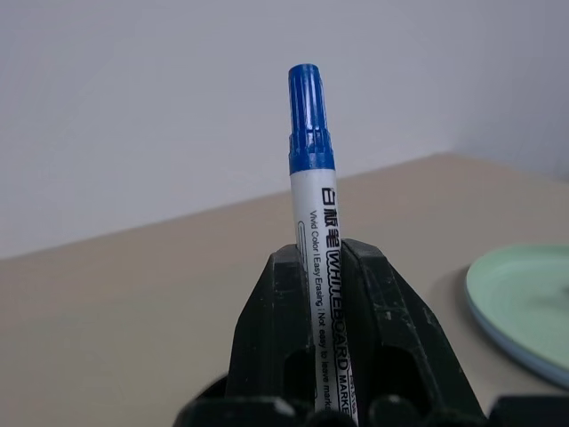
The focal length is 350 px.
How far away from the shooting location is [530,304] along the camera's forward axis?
1.011 ft

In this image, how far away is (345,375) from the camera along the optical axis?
3.47 inches

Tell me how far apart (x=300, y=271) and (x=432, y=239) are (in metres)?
0.409

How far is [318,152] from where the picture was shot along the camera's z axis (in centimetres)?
9.6

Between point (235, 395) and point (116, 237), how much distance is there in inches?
19.45

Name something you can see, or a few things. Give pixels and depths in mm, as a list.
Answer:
- blue-capped marker (313,214): 94 mm

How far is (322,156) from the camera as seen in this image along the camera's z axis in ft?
0.316

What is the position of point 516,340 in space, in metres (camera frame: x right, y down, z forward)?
(0.174, 0.094, 0.260)

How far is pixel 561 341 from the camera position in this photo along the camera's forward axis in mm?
266

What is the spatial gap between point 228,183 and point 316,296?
521 mm

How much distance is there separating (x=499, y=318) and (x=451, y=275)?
88 mm

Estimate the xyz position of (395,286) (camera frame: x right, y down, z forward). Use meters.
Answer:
(0.023, 0.015, 0.073)

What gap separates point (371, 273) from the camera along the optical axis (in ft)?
0.249

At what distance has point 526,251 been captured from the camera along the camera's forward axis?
364mm

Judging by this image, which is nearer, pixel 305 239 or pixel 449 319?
pixel 305 239

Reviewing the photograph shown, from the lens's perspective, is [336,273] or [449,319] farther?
[449,319]

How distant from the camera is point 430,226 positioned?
46.9 centimetres

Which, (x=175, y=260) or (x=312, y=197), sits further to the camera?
(x=175, y=260)
